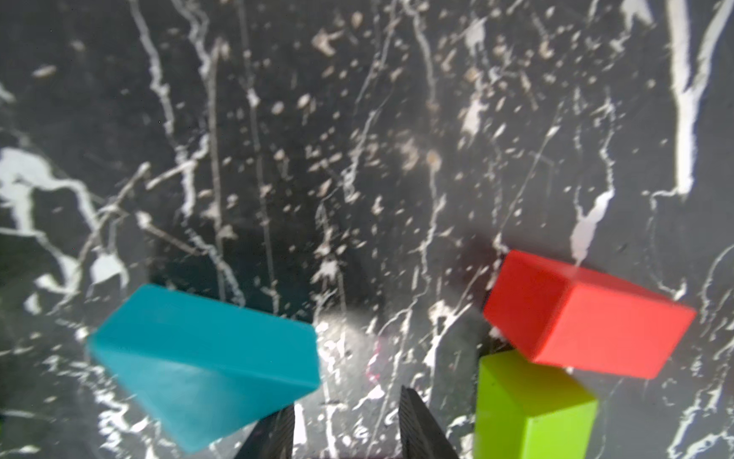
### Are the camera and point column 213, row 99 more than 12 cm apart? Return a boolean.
False

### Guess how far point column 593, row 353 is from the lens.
9.9 cm.

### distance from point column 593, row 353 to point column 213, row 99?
14.3 cm.

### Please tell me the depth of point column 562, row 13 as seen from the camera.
9.7 cm.

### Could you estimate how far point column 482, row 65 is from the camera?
9.5 cm.

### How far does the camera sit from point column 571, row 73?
10.3 cm.

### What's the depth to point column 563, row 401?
10.6 cm.

